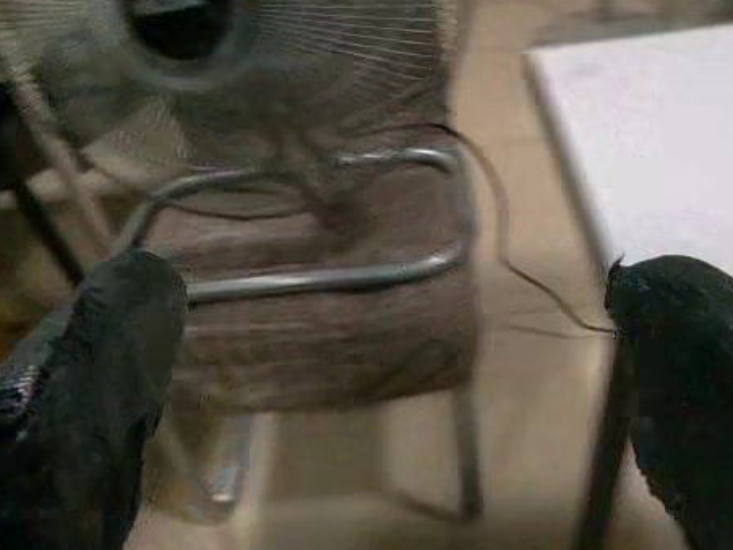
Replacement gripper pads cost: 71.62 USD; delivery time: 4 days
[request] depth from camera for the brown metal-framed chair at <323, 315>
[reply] 24.2 inches, roughly.
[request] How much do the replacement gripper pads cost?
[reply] 71.62 USD
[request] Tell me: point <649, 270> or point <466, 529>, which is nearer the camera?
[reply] Point <649, 270> is in front.
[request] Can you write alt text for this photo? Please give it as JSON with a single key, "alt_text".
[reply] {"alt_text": "Blurry gripper-camera view of a fan with a wire grille by a brown metal-framed chair, next to a white tabletop"}
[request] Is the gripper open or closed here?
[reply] The gripper is open, with its two fingers well apart.
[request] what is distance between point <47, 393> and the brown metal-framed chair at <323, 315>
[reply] Somewhere around 21.7 inches.
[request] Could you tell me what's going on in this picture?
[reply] A blurry view between two dark gripper fingers shows a wire-grilled fan in front of a brown chair with a shiny metal frame, with a white-topped table to the right.
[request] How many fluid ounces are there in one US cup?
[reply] 8 US fluid ounces
